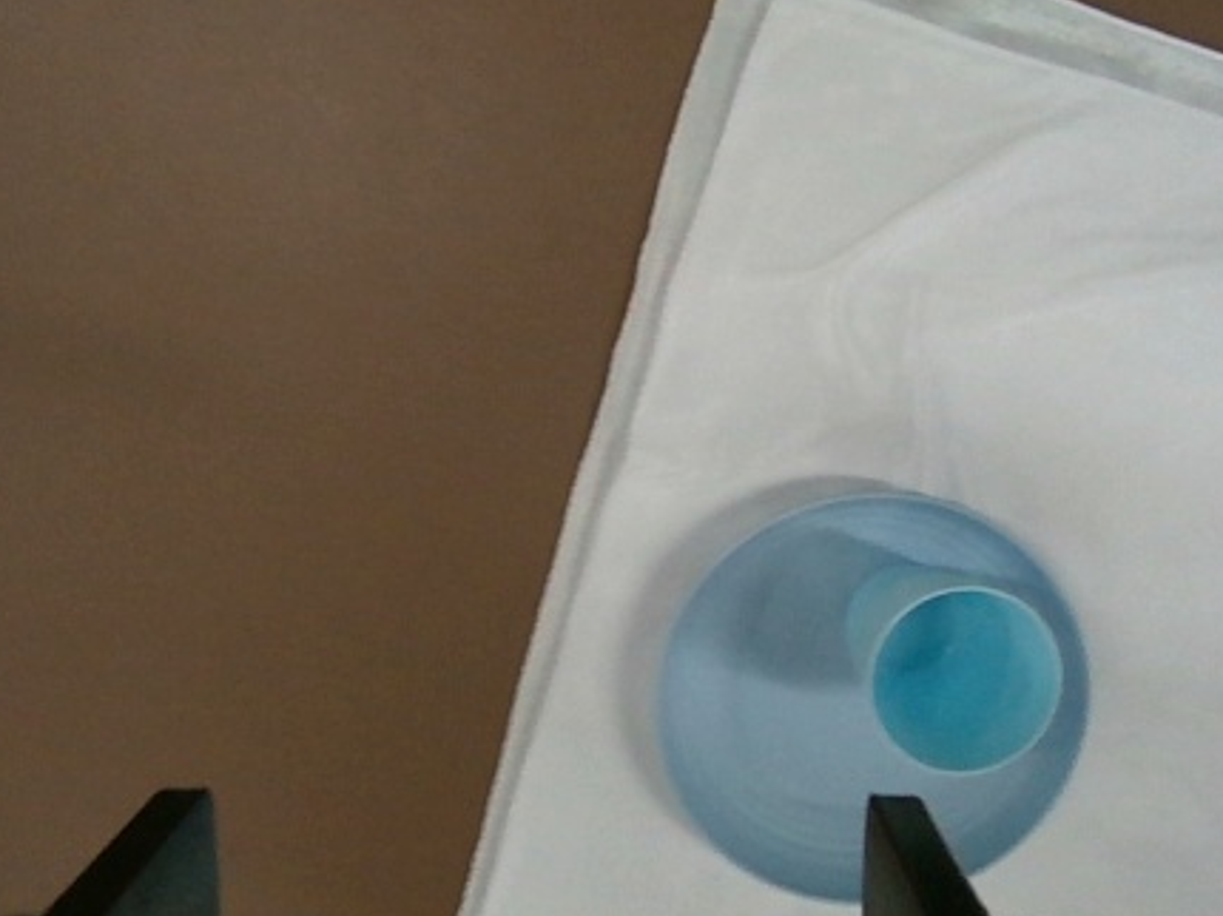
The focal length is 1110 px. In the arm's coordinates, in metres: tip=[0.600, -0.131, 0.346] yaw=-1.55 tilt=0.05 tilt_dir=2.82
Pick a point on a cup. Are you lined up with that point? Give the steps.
Cup: at (965, 684)
Spot straight below the gripper: (600, 473)
Error right in the image ≈ 0.158 m
Error up in the image ≈ -0.091 m
Image right, in the arm's axes = (cos(yaw), sin(yaw)) = (cos(-1.55), sin(-1.55)) = (0.021, -1.000)
Image up, in the arm's axes = (-sin(yaw), cos(yaw)) = (1.000, 0.021)
Move = error right × image right + error up × image up = 0.158 × (0.021, -1.000) + (-0.091) × (1.000, 0.021) = (-0.088, -0.160) m
Goal = tip + move = (0.600, -0.131) + (-0.088, -0.160) = (0.512, -0.291) m
Length of the move = √((-0.088)² + (-0.160)²) = 0.183 m
Lined up (within 0.02 m)? 0.183 ≥ 0.02, so no
